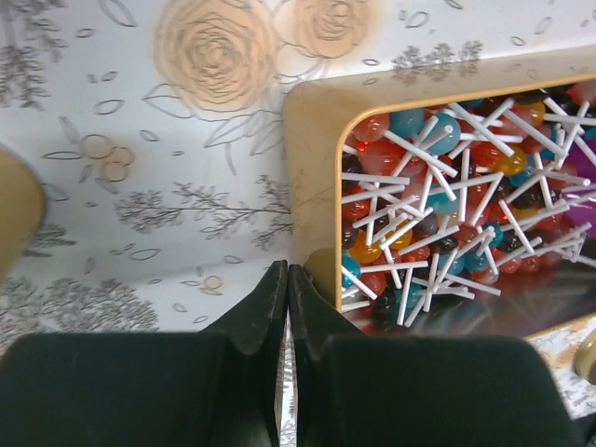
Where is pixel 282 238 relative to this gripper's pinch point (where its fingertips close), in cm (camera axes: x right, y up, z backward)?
(-0.2, 1.3, -1.2)

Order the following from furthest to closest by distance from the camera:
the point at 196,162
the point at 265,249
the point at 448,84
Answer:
the point at 265,249, the point at 196,162, the point at 448,84

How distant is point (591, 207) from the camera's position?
0.174 m

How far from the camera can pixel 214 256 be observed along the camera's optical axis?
0.511 feet

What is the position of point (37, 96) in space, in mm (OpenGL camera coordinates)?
(-77, 40, -110)

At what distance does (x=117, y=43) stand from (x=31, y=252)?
81 millimetres

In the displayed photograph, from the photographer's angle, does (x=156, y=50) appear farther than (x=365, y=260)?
No

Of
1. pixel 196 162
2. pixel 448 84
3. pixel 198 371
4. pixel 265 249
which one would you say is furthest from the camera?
pixel 265 249

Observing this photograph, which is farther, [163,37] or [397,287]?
[397,287]

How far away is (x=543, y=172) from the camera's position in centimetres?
15.8

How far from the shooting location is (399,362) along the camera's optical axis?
0.032 m

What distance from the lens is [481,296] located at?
0.184 meters

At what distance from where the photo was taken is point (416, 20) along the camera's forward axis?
132 millimetres

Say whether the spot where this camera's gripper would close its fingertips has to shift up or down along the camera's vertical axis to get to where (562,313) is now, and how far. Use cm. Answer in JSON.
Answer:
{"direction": "down", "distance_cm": 2.5}

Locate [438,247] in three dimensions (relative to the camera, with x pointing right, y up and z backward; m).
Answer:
(0.067, -0.009, -0.165)

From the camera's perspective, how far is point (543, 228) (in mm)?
182

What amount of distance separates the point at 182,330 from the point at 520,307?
0.165m

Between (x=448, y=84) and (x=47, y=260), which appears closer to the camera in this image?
(x=448, y=84)

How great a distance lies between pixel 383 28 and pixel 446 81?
3.4cm

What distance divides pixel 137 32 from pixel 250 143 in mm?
50

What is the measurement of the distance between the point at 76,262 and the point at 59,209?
0.023m

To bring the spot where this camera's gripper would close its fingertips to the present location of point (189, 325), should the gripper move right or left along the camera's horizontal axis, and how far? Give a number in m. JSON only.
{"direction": "left", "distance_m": 0.046}

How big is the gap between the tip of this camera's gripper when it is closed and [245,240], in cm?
2.3

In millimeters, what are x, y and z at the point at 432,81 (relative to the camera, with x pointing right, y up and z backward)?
(45, 46, -116)

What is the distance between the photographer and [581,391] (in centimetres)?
34.5

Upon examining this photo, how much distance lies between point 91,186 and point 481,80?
0.442ft

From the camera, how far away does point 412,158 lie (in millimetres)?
137
